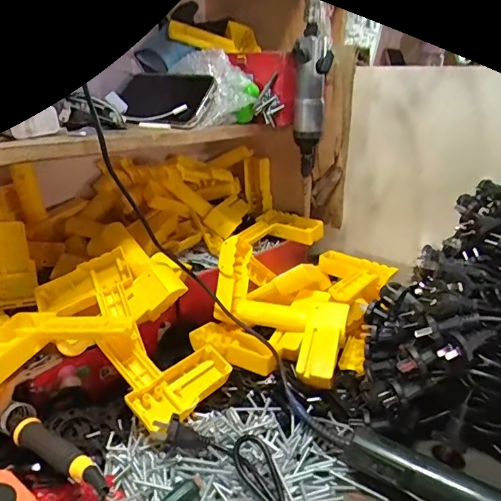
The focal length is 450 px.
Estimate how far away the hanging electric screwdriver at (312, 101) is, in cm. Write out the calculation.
Edge pixels: (307, 23), (307, 176)
Real size across the line of sight ~ 21.0 cm
Apparent size = 176 - 23 = 153 px
Depth = focal length * real size / apparent size = 450 * 21.0 / 153 = 61.8 cm
